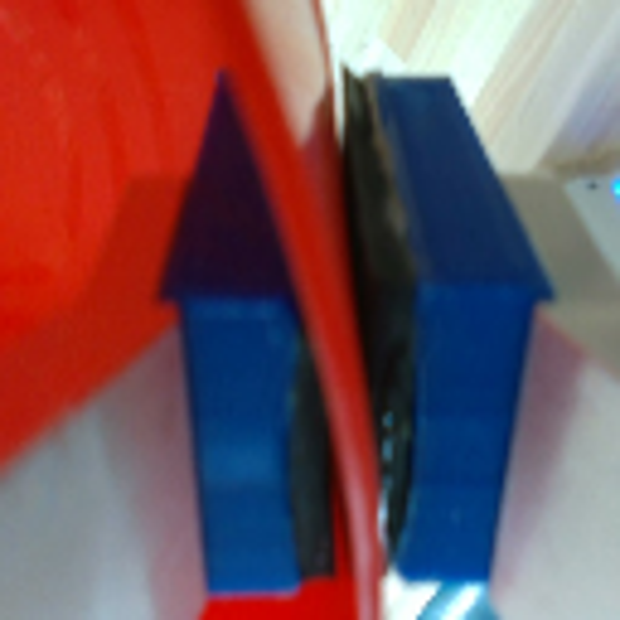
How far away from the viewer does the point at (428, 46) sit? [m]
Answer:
0.487m.
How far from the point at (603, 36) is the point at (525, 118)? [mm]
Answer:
75mm.
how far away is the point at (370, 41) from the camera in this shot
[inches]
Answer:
19.0in.
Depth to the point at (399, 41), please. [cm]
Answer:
48.4cm.
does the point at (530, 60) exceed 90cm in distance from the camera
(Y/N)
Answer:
N.
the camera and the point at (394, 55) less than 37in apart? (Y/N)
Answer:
Y.
